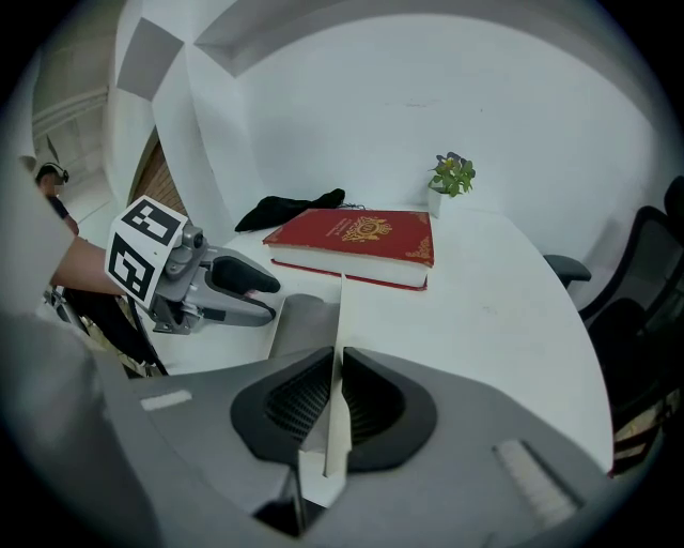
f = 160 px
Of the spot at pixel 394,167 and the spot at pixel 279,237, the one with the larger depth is the spot at pixel 394,167.
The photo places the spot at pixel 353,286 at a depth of 8.9 inches.
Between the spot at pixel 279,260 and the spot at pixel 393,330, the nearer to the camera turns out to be the spot at pixel 393,330.
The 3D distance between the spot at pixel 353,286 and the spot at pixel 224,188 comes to 21.0 inches.
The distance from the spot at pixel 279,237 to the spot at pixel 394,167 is 14.5 inches.
